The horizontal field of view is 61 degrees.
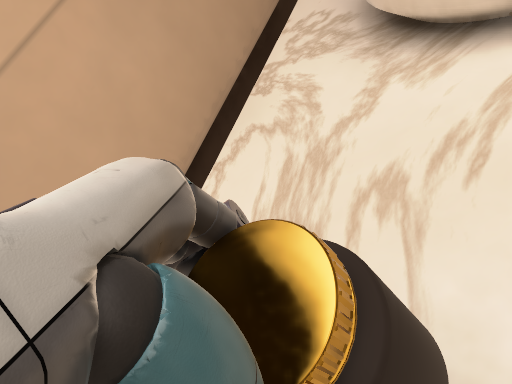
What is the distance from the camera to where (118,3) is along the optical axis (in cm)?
65.4

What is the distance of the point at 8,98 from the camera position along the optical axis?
53.9 cm

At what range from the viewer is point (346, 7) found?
75.4 centimetres

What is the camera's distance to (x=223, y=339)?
0.333 ft

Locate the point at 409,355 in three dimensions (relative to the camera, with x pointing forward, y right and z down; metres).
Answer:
(0.179, 0.063, 0.067)

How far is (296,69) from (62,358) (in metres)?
0.704

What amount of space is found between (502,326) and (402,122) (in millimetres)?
262

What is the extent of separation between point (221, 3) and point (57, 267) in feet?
2.676

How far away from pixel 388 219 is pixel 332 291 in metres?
0.318

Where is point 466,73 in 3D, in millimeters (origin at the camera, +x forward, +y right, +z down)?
(503, 243, -137)

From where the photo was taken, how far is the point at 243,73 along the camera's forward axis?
1041mm

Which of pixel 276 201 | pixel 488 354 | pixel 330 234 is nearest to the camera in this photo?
pixel 488 354

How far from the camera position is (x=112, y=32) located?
0.645 m

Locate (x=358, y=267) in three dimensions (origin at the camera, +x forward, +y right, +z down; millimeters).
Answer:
(180, 42, 31)

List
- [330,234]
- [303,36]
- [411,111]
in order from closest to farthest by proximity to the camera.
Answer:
[330,234] < [411,111] < [303,36]

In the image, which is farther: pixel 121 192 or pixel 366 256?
pixel 366 256

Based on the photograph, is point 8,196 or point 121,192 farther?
point 8,196

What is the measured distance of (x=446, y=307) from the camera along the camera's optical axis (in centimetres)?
36.3

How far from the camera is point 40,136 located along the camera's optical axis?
566mm

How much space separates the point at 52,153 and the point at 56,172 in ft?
0.084

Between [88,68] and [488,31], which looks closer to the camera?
[488,31]

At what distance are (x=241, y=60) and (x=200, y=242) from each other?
71.3 centimetres

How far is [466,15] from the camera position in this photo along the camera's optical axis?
1.723 ft
